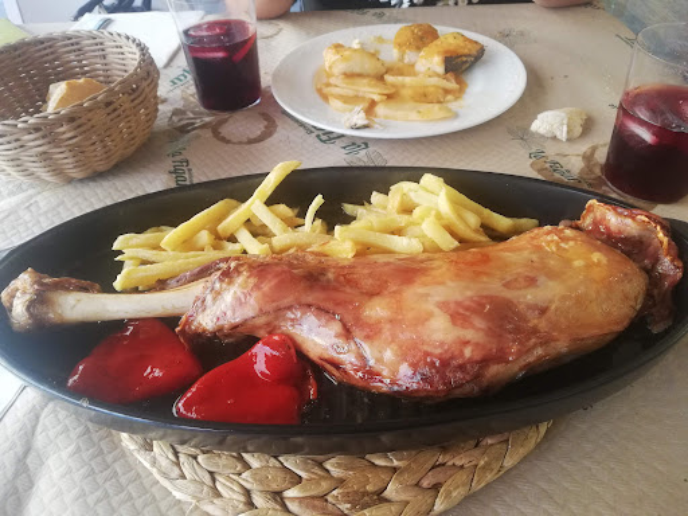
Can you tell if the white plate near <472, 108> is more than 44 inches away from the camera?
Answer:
no
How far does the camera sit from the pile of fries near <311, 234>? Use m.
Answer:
approx. 0.529 meters
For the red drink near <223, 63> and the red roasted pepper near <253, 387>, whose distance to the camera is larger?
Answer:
the red drink
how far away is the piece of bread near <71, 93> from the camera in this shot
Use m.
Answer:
approx. 0.619 meters
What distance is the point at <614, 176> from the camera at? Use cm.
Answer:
approx. 61.7 centimeters
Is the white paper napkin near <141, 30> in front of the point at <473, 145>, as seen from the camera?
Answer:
no
